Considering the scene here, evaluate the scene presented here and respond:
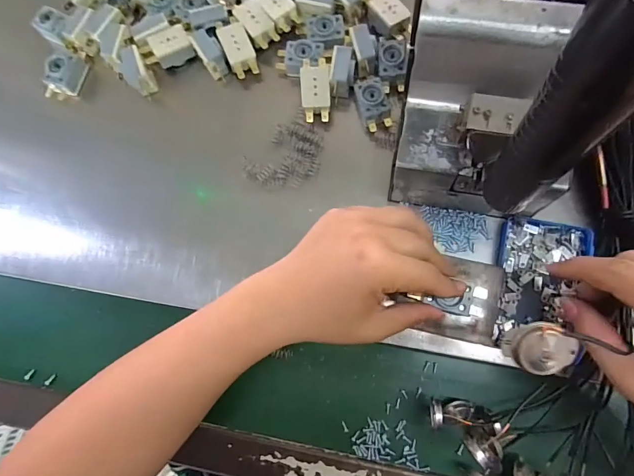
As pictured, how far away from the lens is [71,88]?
41.8 centimetres

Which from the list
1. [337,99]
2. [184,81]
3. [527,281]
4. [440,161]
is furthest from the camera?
[184,81]

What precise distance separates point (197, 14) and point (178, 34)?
0.094 feet

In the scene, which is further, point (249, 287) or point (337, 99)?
point (337, 99)

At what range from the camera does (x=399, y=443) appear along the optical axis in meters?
0.309

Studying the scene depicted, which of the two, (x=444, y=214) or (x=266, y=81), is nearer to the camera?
(x=444, y=214)

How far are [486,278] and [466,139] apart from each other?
11.3cm

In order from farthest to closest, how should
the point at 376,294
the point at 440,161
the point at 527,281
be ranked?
the point at 527,281 → the point at 440,161 → the point at 376,294

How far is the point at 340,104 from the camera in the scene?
37.5 cm

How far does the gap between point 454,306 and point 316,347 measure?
0.444ft

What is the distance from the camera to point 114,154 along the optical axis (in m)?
0.780

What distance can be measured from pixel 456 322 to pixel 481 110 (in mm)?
157

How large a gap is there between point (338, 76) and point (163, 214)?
1.971ft

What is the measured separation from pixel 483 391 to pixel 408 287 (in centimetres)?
15.2

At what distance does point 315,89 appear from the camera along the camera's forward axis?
0.357m

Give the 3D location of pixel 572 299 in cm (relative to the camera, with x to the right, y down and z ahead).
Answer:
(16.7, 4.0, 22.4)

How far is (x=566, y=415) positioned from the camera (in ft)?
0.942

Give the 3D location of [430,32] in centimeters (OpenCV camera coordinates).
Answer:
(6.7, -11.9, 21.8)

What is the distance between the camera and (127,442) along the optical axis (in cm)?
25.3

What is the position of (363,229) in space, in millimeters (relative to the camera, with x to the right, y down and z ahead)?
(31, -5, 239)

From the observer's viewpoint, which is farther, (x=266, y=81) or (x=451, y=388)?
(x=266, y=81)

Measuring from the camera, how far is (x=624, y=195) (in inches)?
11.13

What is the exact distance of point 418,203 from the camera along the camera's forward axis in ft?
1.097
